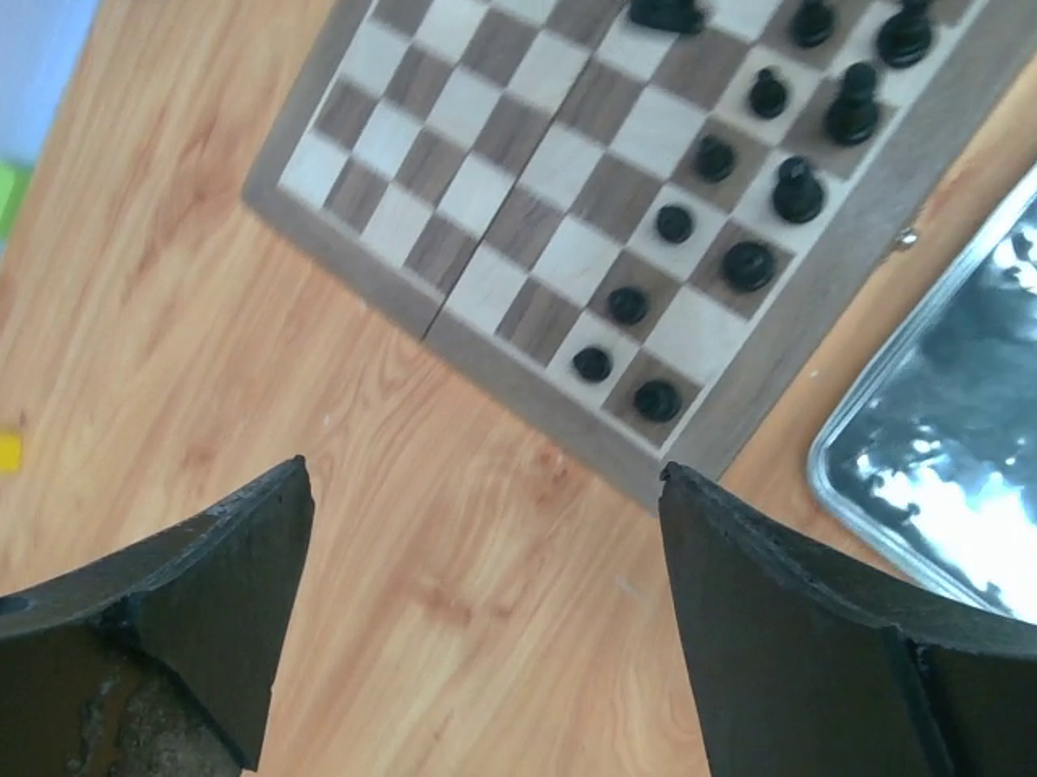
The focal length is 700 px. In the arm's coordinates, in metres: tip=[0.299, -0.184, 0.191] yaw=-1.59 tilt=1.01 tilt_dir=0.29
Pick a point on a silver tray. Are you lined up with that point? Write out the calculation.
Silver tray: at (987, 457)
Going straight down, the gripper lands at: (662, 455)
Gap right in the picture ≈ 0.120 m
Gap up in the picture ≈ 0.002 m
Picture right, in the arm's axes = (cos(yaw), sin(yaw)) = (cos(-1.59), sin(-1.59)) = (-0.019, -1.000)
Picture up, in the arm's axes = (-sin(yaw), cos(yaw)) = (1.000, -0.019)
Move = gap right × picture right + gap up × picture up = 0.120 × (-0.019, -1.000) + 0.002 × (1.000, -0.019) = (0.000, -0.120) m
Target = tip + move = (0.299, -0.184) + (0.000, -0.120) = (0.299, -0.304) m
Distance to move = √(0.000² + (-0.120)²) = 0.120 m
Lined up (within 0.02 m)? 0.120 ≥ 0.02, so no
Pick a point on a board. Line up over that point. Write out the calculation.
Board: at (472, 169)
Going straight down, the gripper lands at: (662, 455)
Gap right in the picture ≈ -0.080 m
Gap up in the picture ≈ 0.129 m
Picture right, in the arm's axes = (cos(yaw), sin(yaw)) = (cos(-1.59), sin(-1.59)) = (-0.019, -1.000)
Picture up, in the arm's axes = (-sin(yaw), cos(yaw)) = (1.000, -0.019)
Move = gap right × picture right + gap up × picture up = -0.080 × (-0.019, -1.000) + 0.129 × (1.000, -0.019) = (0.131, 0.078) m
Target = tip + move = (0.299, -0.184) + (0.131, 0.078) = (0.430, -0.106) m
Distance to move = √(0.131² + 0.078²) = 0.152 m
Lined up to begin with (within 0.02 m)? 0.152 ≥ 0.02, so no
